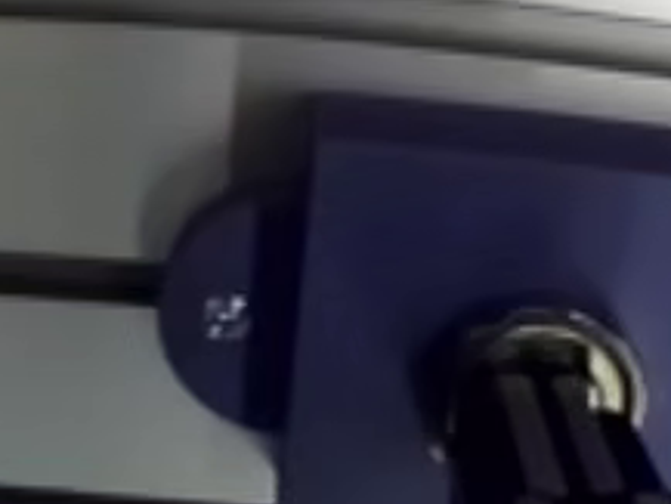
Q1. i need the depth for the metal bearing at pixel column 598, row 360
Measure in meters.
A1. 0.175

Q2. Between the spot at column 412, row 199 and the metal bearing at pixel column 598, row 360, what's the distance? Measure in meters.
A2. 0.037

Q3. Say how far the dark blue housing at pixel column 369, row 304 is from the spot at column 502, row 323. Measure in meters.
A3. 0.020

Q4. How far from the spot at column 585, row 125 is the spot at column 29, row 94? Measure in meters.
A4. 0.090

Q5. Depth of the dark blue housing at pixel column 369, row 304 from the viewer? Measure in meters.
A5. 0.178

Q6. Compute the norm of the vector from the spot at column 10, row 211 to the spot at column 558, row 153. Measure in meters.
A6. 0.091

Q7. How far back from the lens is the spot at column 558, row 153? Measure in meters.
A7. 0.175

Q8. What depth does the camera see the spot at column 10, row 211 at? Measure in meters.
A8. 0.197

